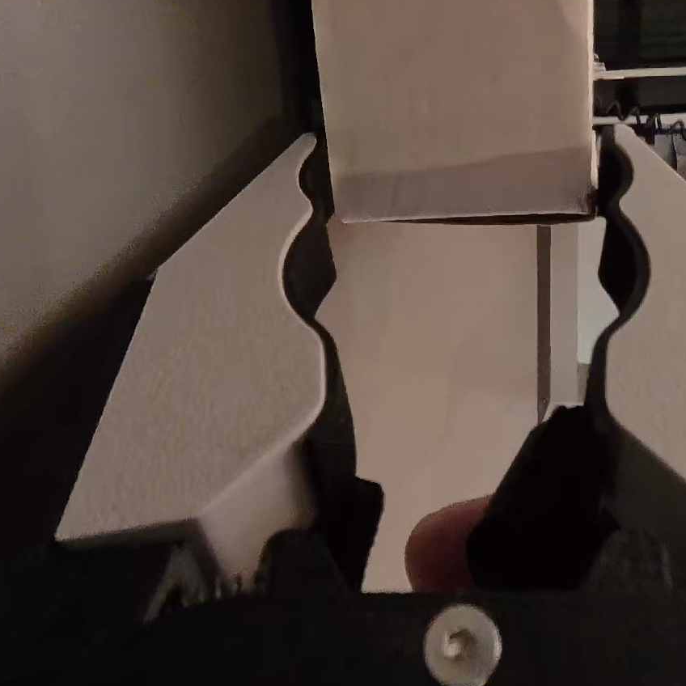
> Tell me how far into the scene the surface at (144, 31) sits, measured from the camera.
Somewhere near 10.3 cm.
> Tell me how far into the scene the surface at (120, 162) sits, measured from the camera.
Somewhere near 10.5 cm.
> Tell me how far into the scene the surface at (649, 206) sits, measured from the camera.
Somewhere near 9.6 cm.
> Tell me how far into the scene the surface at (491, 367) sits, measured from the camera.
Somewhere near 31.5 cm.
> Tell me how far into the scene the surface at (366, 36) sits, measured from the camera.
Somewhere near 11.3 cm.
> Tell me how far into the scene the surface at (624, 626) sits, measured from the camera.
Somewhere near 5.4 cm.
